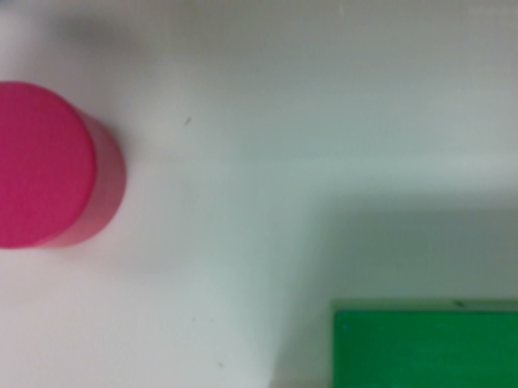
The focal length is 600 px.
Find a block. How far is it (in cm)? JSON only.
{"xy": [62, 167], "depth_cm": 12.4}
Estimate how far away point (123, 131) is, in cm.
14.9
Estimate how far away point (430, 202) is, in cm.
15.3
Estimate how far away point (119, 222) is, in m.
0.15
